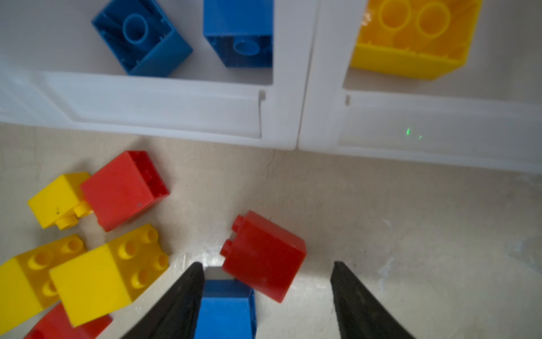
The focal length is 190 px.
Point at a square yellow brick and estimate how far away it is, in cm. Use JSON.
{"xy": [104, 279], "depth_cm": 9.8}
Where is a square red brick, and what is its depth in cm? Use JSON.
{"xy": [127, 187], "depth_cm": 11.1}
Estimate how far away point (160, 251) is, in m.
0.126
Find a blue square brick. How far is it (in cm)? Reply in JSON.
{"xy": [132, 25], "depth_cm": 9.6}
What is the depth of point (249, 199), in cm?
12.0
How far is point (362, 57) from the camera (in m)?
0.089
